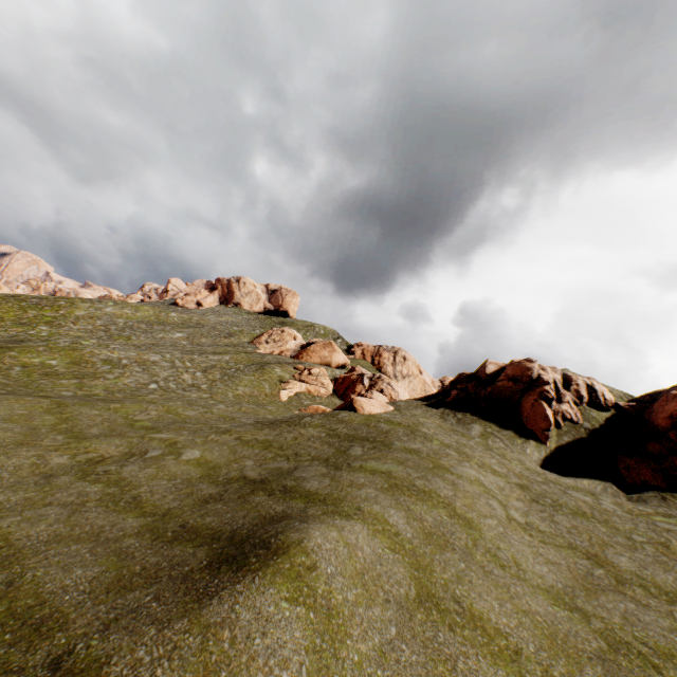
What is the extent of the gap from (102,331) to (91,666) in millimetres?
63332

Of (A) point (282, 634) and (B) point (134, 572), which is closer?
(A) point (282, 634)

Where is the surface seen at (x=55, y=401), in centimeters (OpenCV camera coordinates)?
(-1652, 368, 1977)

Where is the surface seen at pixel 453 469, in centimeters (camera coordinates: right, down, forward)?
(477, 543, 1406)

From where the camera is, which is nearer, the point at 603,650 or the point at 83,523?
the point at 603,650

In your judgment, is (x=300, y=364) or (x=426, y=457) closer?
(x=426, y=457)

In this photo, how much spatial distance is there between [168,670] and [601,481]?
2098 centimetres

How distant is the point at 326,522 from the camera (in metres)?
8.36

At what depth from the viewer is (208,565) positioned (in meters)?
6.70

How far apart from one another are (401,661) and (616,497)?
629 inches

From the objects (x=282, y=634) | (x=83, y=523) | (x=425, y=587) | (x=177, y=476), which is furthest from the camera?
(x=177, y=476)

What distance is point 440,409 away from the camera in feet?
78.8

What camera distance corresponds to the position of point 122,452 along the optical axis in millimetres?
14641

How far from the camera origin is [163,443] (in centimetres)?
1606

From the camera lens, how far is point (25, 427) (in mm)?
15617

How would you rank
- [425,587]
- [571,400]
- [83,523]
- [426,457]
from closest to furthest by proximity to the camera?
[425,587], [83,523], [426,457], [571,400]

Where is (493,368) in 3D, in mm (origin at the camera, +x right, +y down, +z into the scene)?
(12411, 2414, 27109)

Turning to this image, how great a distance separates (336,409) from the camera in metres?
22.6

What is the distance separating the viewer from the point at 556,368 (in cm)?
2575

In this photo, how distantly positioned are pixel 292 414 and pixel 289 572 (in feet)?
79.7

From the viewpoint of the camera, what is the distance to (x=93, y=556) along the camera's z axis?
290 inches

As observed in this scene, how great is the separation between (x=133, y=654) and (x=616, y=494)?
2100 centimetres

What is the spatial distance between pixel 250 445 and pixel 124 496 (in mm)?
6451
